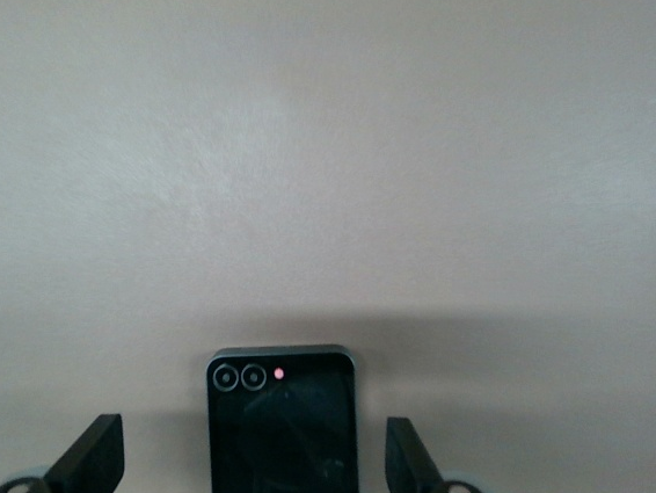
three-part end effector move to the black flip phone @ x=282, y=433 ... right by 1cm / down by 3cm / forward by 5cm
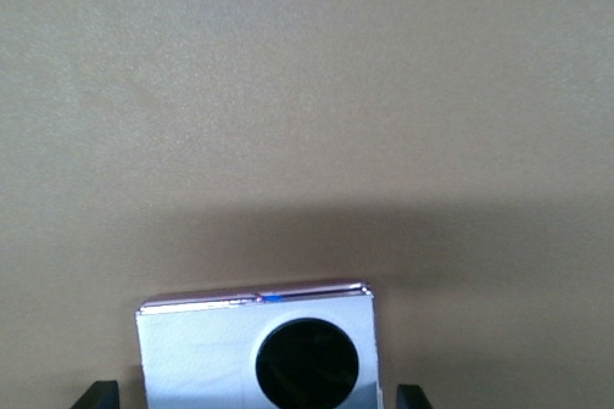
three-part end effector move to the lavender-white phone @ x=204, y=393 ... left by 2cm / up by 1cm / back by 2cm
